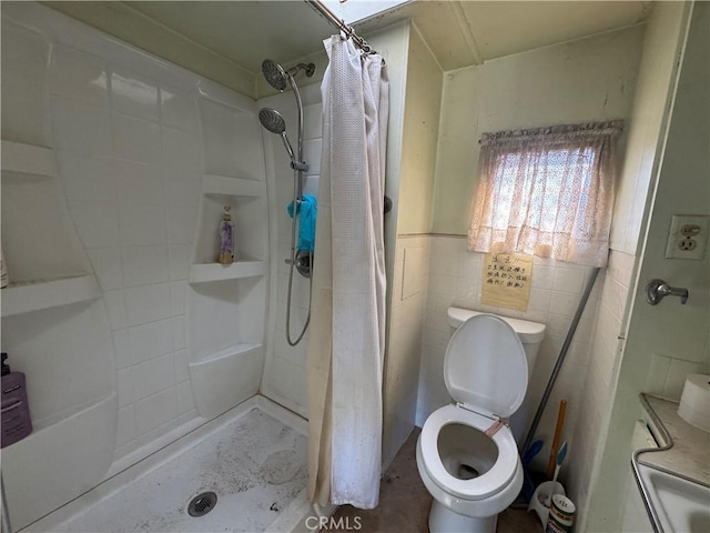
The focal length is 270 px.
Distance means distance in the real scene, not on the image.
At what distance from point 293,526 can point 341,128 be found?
1504 millimetres

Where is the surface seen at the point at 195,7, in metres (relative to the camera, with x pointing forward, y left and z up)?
(1.09, 0.63, 1.03)

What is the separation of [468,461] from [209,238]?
1.75 meters

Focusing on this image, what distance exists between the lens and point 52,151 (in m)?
0.98

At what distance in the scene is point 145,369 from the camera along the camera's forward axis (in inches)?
51.7

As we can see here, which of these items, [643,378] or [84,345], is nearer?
[643,378]

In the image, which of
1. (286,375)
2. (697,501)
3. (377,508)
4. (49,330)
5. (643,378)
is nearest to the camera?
(697,501)

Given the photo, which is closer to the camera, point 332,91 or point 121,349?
point 332,91

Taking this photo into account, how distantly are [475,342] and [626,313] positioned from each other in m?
0.57

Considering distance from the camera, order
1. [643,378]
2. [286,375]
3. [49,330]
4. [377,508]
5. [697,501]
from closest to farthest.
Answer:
[697,501], [643,378], [49,330], [377,508], [286,375]

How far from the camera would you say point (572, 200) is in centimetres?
119

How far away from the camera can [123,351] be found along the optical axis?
4.05 ft

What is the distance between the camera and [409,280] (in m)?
1.38

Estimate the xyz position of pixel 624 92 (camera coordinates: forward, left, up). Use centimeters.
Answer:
(110, -108, 70)

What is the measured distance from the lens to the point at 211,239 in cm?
153

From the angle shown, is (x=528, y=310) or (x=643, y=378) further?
(x=528, y=310)

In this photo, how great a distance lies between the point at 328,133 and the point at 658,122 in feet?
3.18

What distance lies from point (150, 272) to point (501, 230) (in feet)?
5.62

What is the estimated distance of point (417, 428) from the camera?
174 cm

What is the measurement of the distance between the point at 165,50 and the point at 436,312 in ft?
6.04

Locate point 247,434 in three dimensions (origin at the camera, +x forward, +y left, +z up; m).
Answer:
(1.57, 0.62, -0.97)

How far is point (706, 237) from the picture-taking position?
2.21ft

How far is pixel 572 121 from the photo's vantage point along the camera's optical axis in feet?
3.91
